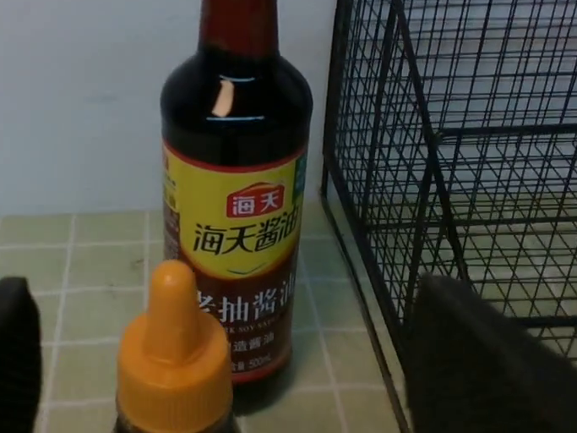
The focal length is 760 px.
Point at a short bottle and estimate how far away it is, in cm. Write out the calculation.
Position in the image: (174, 368)
Opposite edges: (119, 347), (228, 347)
Apparent span = 228 - 119 = 109 px
Physical span: about 3.0 cm
Depth = focal length * physical span / apparent span = 760 * 3.0 / 109 = 20.9 cm
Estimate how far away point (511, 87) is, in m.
0.50
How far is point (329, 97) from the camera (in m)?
0.48
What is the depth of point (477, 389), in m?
0.09
